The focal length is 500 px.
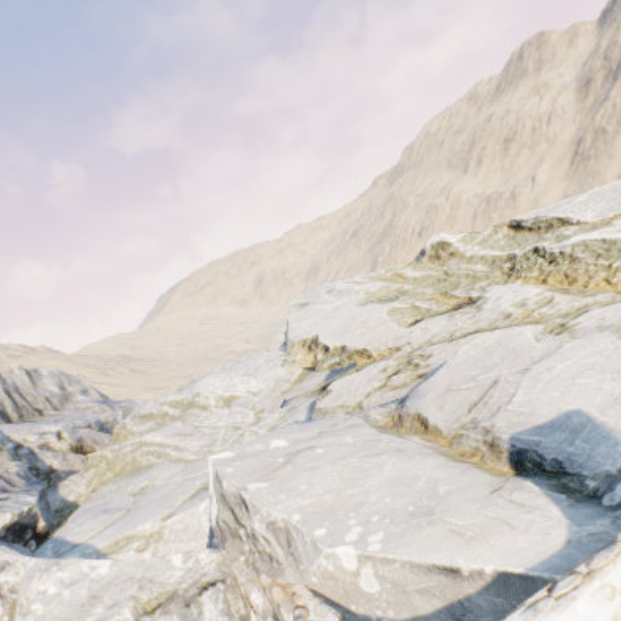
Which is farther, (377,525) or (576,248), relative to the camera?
(576,248)

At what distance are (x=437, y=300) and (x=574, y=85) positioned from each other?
248ft

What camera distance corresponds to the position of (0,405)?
22.6 metres

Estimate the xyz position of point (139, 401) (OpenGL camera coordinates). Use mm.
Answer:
(-8417, -4627, -25826)

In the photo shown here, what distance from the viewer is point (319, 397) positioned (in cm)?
1195

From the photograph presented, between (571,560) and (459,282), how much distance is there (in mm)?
9802

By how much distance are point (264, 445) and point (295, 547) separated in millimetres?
2286

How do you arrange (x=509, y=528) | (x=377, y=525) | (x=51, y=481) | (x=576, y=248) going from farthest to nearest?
(x=51, y=481), (x=576, y=248), (x=377, y=525), (x=509, y=528)

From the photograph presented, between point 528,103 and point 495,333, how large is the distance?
81.7 m

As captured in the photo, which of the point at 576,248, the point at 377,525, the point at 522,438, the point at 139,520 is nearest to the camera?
the point at 377,525

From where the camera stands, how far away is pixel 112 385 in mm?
59274

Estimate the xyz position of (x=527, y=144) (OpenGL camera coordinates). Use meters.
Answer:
(31.09, 23.45, -70.98)

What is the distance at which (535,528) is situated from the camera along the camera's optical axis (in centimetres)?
500

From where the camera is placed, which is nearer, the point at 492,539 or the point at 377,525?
the point at 492,539

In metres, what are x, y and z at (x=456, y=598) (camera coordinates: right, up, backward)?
(1.54, -3.02, -4.98)

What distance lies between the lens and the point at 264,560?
6.34 meters

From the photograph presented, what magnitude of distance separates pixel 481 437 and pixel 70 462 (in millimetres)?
15439

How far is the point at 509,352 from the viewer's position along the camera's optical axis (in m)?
7.50

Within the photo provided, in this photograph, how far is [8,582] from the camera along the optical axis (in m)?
7.03

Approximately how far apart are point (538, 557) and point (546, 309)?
6.47 metres

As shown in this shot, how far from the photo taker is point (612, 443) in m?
5.50

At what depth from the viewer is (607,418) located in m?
5.71

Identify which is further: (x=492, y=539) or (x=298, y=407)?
(x=298, y=407)
